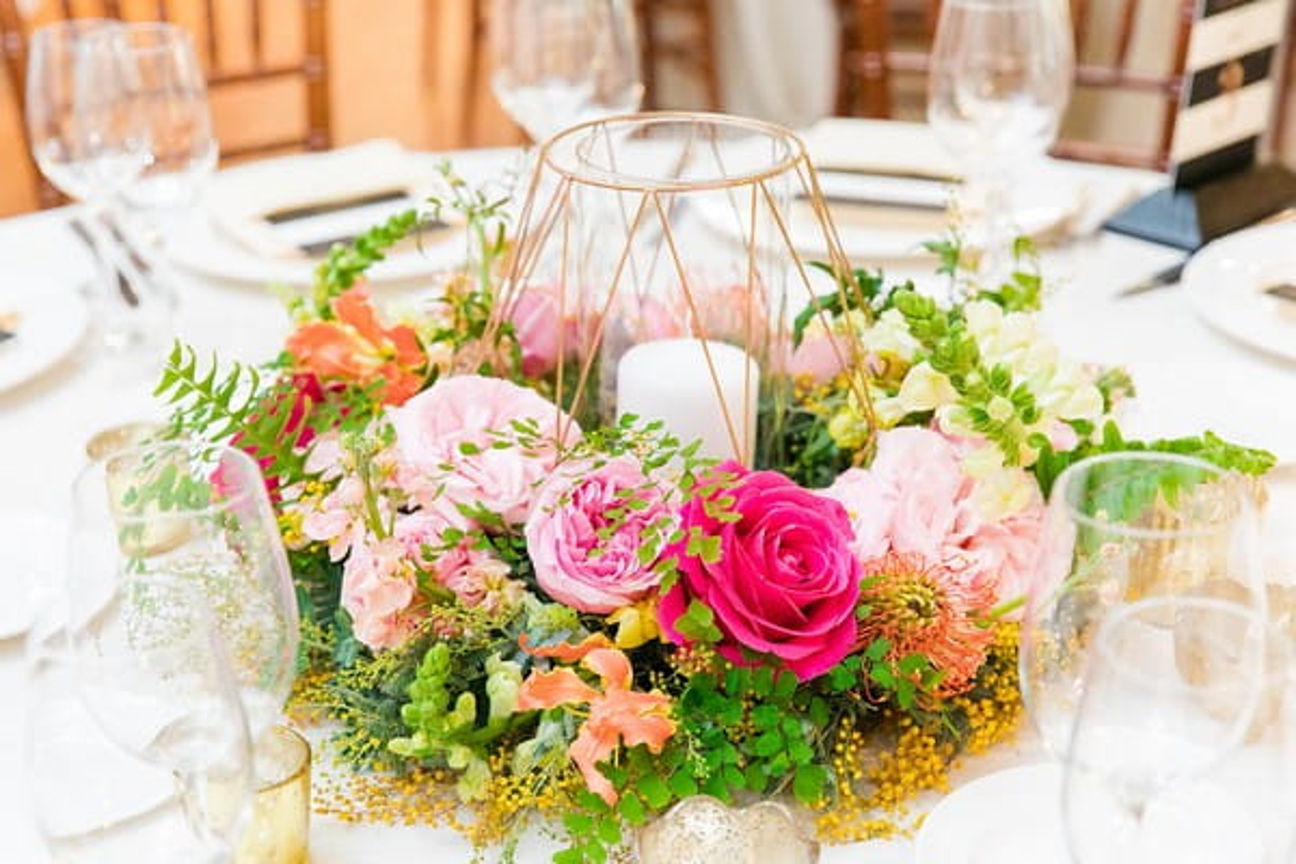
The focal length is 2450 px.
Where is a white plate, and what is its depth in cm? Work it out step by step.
Pixel: (297, 271)
Opposite edges: (167, 245), (495, 189)
Span in the image = √((495 - 167)² + (245 - 189)²) = 333 px
Physical span ≈ 23.8 cm
Distance = focal length × physical span / span in the image = 2450 × 23.8 / 333 = 175.1 cm
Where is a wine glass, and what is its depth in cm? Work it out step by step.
Pixel: (197, 549)
Opposite edges: (106, 456), (294, 675)
Span in the image = √((294 - 106)² + (675 - 456)²) = 289 px
Physical span ≈ 13.5 cm
Distance = focal length × physical span / span in the image = 2450 × 13.5 / 289 = 114.4 cm
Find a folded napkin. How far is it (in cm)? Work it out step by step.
Pixel: (312, 193)
Opposite edges: (210, 217), (426, 167)
Span in the image = √((426 - 210)² + (217 - 167)²) = 222 px
Physical span ≈ 16.8 cm
Distance = focal length × physical span / span in the image = 2450 × 16.8 / 222 = 185.4 cm
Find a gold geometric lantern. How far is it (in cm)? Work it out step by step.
Pixel: (675, 273)
Opposite edges: (592, 122), (770, 463)
Span in the image = √((770 - 592)² + (463 - 122)²) = 385 px
Physical span ≈ 21.6 cm
Distance = focal length × physical span / span in the image = 2450 × 21.6 / 385 = 137.5 cm
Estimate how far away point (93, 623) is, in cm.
111.5
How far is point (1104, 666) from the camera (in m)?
1.04
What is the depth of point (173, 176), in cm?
166.2
